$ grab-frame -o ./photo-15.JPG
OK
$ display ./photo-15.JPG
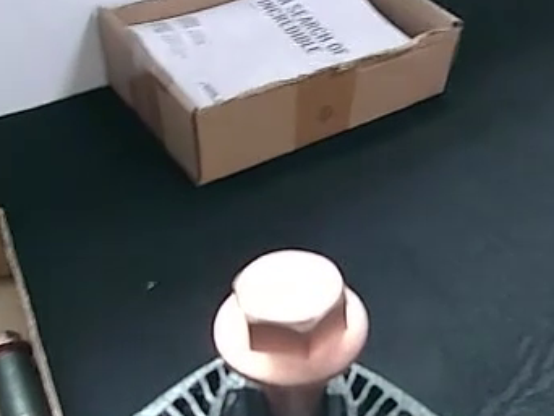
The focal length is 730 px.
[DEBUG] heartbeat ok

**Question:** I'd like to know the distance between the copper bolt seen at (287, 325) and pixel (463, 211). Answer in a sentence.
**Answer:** The copper bolt seen at (287, 325) and pixel (463, 211) sit about 30.8 cm from each other.

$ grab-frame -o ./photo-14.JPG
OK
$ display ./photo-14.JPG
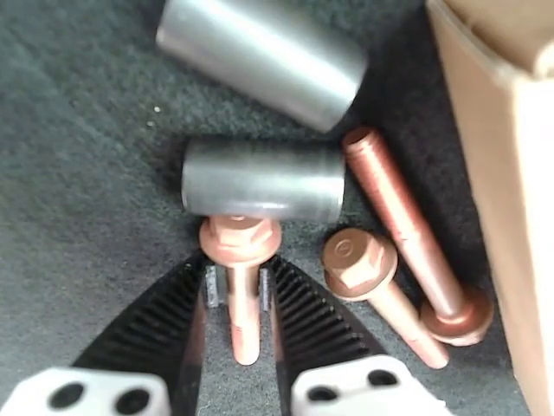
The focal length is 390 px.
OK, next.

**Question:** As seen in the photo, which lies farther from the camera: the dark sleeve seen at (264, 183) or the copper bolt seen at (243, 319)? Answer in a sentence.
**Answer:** When the dark sleeve seen at (264, 183) and the copper bolt seen at (243, 319) are compared by camera distance, the farther is the copper bolt.

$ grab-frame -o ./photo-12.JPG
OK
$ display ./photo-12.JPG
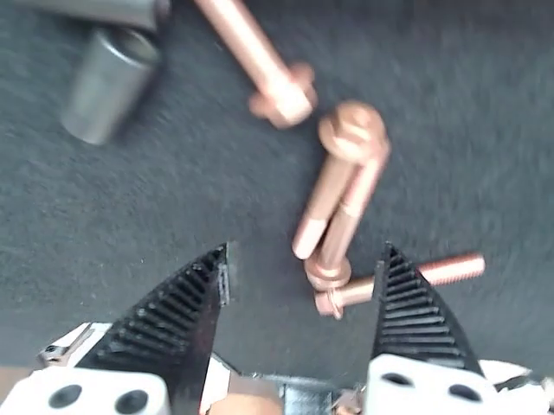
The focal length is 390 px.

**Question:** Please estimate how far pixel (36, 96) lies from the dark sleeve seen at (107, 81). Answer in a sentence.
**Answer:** A string stretched from pixel (36, 96) to the dark sleeve seen at (107, 81) would measure 3.7 cm.

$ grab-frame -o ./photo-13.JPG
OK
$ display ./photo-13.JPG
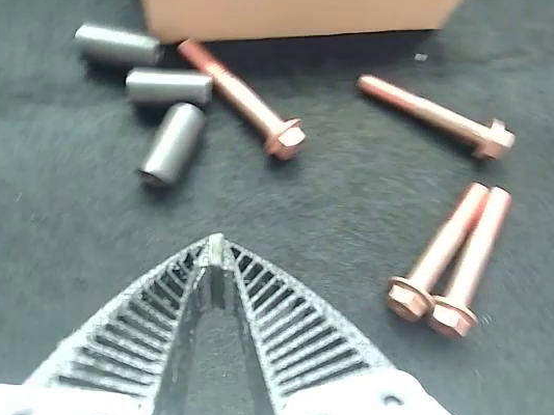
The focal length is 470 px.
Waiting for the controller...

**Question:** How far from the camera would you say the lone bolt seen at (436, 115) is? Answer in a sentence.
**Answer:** The lone bolt seen at (436, 115) appears at a camera distance of 22.3 cm.

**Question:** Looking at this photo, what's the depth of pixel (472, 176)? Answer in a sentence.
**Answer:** Measured from the camera, pixel (472, 176) is 22.6 cm away.

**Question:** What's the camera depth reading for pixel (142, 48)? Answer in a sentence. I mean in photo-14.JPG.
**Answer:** Pixel (142, 48) lies at roughly 8.6 cm from the camera.

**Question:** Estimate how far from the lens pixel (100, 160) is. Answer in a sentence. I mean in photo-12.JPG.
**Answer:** The camera depth at pixel (100, 160) is 14.5 cm.

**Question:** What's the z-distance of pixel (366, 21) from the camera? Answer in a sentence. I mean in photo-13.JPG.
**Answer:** The camera sees pixel (366, 21) at a depth of 23.1 cm.

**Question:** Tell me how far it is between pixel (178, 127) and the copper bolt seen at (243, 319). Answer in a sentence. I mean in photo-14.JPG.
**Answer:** distance from pixel (178, 127) to the copper bolt seen at (243, 319) is roughly 6.6 cm

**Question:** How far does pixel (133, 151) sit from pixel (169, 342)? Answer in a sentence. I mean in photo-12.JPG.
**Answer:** From pixel (169, 342) to pixel (133, 151) it is 7.5 cm.

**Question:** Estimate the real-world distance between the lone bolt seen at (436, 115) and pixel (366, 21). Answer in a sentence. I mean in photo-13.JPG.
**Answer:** The estimated distance from pixel (366, 21) to the lone bolt seen at (436, 115) is 5.8 cm.

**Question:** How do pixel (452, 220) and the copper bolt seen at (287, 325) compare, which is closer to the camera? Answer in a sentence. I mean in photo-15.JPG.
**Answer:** Comparing pixel (452, 220) with the copper bolt seen at (287, 325), the nearer to the camera is the copper bolt seen at (287, 325).

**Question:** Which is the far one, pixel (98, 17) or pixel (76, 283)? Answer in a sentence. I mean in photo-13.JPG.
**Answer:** For pixel (98, 17) versus pixel (76, 283), the deeper object is pixel (98, 17).

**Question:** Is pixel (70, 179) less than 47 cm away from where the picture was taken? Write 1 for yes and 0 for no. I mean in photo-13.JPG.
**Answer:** 1

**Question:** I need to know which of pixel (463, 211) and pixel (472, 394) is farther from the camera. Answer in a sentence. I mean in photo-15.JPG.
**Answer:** Between pixel (463, 211) and pixel (472, 394), the one lying at greater depth is pixel (463, 211).

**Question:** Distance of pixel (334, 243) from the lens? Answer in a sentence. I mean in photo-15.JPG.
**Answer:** Seen from the camera, pixel (334, 243) lies at a depth of 36.9 cm.

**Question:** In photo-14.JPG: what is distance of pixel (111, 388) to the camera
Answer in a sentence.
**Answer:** Measured from the camera, pixel (111, 388) is 7.1 cm away.

